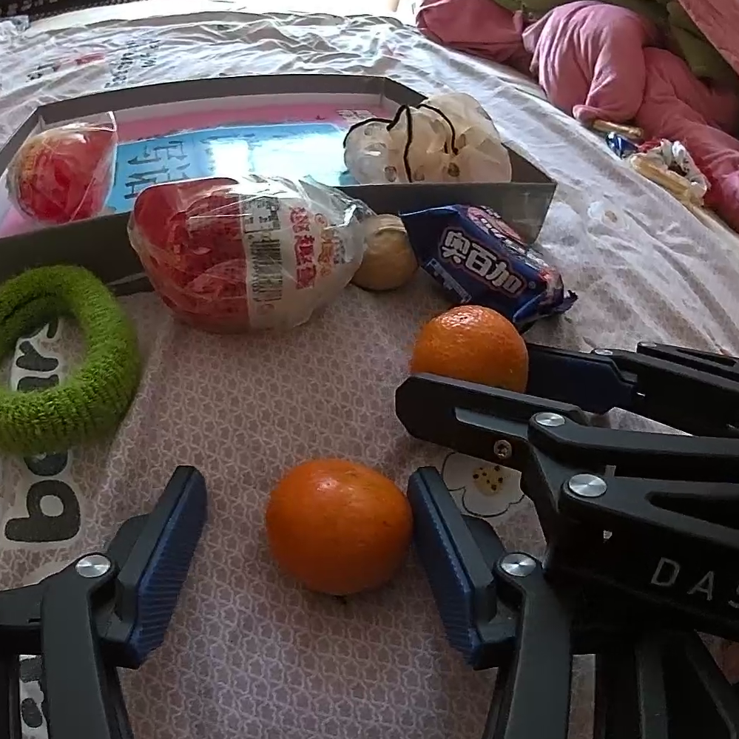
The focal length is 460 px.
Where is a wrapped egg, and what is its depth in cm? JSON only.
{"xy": [237, 253], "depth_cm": 13.1}
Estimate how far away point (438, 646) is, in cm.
9.6
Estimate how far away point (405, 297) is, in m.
0.180
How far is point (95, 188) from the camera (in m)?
0.175
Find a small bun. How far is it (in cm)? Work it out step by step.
Location: (385, 256)
Endpoints: (379, 291), (402, 219)
Apparent size = √((402 − 379)² + (291 − 219)²) = 76 px
Actual size ≈ 3.1 cm
Distance from the camera = focal length × actual size / apparent size = 460 × 3.1 / 76 = 18.8 cm
